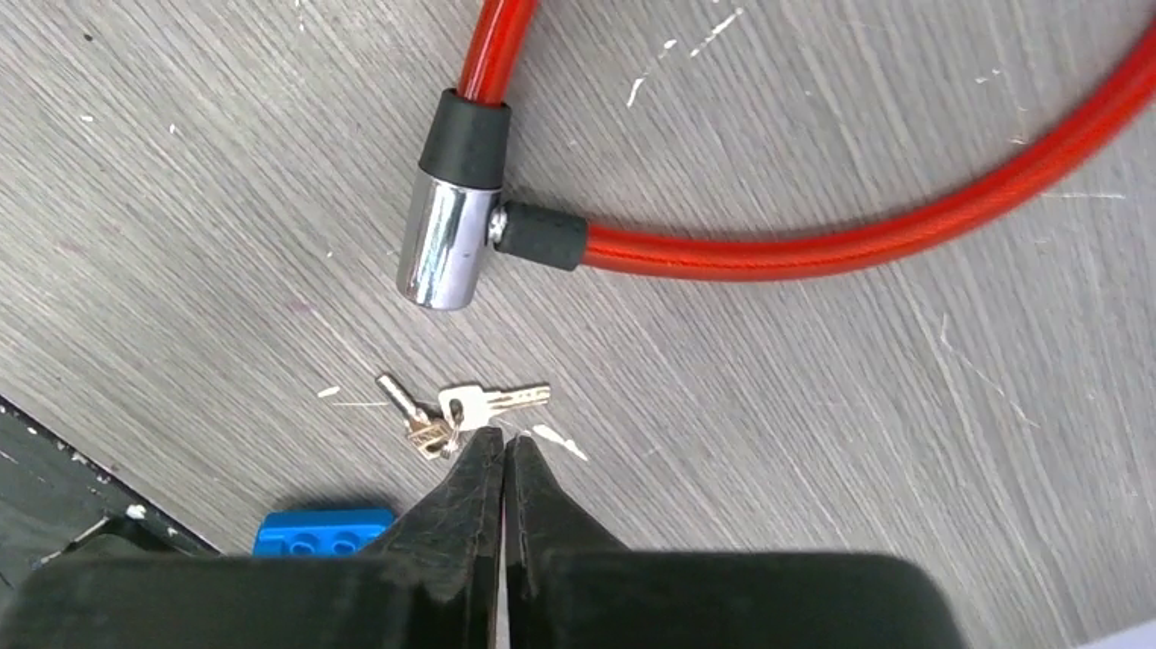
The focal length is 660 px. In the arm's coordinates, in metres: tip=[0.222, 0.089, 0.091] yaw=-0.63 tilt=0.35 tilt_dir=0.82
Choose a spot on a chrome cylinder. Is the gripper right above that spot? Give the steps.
Chrome cylinder: pixel (443, 249)
Spot straight below the gripper: (497, 290)
Offset right in the picture ~ -0.016 m
Offset up in the picture ~ 0.023 m
Picture right, in the arm's axes = (cos(yaw), sin(yaw)) = (cos(-0.63), sin(-0.63)) = (0.808, -0.589)
Picture up, in the arm's axes = (-sin(yaw), cos(yaw)) = (0.589, 0.808)
Move = offset right * picture right + offset up * picture up = -0.016 * (0.808, -0.589) + 0.023 * (0.589, 0.808) = (0.001, 0.028) m
New position = tip + move = (0.222, 0.089) + (0.001, 0.028) = (0.223, 0.117) m
Distance to move = sqrt(0.001**2 + 0.028**2) = 0.028 m
Lined up (within 0.02 m)? 0.028 >= 0.02, so no
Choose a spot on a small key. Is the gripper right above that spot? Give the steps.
Small key: pixel (474, 405)
Spot straight below the gripper: (497, 290)
Offset right in the picture ~ -0.009 m
Offset up in the picture ~ -0.046 m
Picture right, in the arm's axes = (cos(yaw), sin(yaw)) = (cos(-0.63), sin(-0.63)) = (0.808, -0.589)
Picture up, in the arm's axes = (-sin(yaw), cos(yaw)) = (0.589, 0.808)
Move = offset right * picture right + offset up * picture up = -0.009 * (0.808, -0.589) + (-0.046) * (0.589, 0.808) = (-0.034, -0.032) m
New position = tip + move = (0.222, 0.089) + (-0.034, -0.032) = (0.188, 0.057) m
Distance to move = sqrt((-0.034)**2 + (-0.032)**2) = 0.047 m
Lined up (within 0.02 m)? 0.047 >= 0.02, so no
